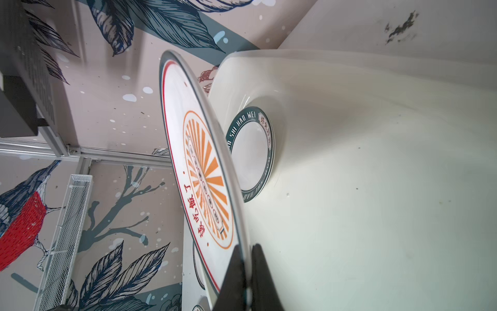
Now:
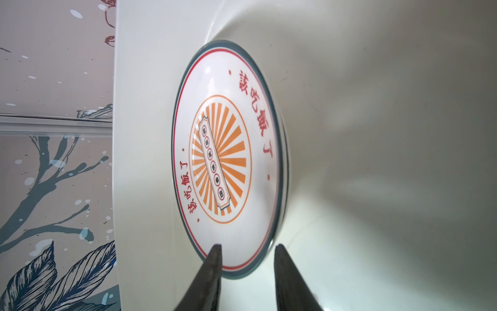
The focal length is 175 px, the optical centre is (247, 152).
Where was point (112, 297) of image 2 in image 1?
[153, 299]
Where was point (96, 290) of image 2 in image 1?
[143, 288]
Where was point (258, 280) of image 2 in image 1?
[266, 205]
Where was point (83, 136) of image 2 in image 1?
[152, 167]
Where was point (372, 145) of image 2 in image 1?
[297, 126]
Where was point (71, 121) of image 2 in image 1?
[147, 156]
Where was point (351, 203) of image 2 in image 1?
[295, 147]
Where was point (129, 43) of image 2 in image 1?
[211, 104]
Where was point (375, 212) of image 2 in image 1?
[300, 147]
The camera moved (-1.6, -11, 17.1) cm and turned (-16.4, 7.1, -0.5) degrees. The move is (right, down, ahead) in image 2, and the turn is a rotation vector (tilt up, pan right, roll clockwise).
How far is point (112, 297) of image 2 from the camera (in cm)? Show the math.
In image 1: (153, 299)
Lens distortion: small, but non-square pixels can throw off triangulation
Depth by eye ≈ 53.2 cm
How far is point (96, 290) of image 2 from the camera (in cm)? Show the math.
In image 1: (143, 288)
Lens distortion: small, but non-square pixels can throw off triangulation
Depth by eye ≈ 51.2 cm
